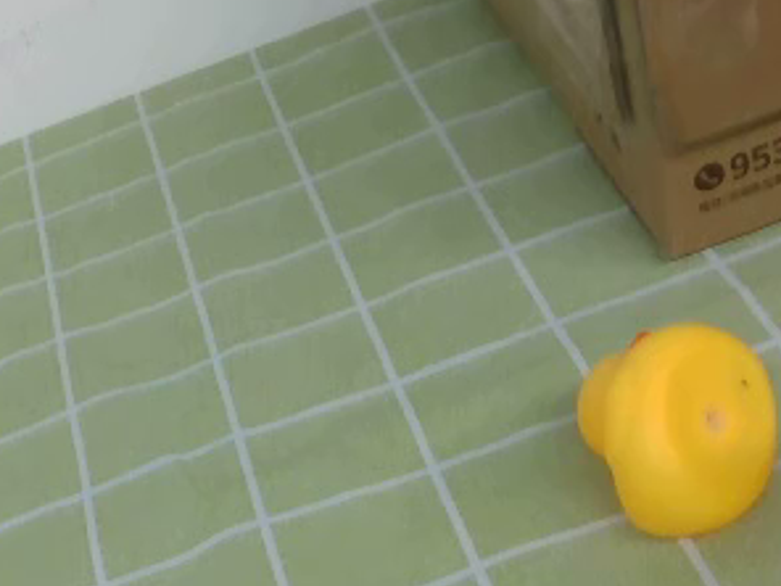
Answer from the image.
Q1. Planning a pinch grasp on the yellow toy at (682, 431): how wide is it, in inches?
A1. Close to 1.7 in.

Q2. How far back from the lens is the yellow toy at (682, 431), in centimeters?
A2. It's 36.5 cm away.

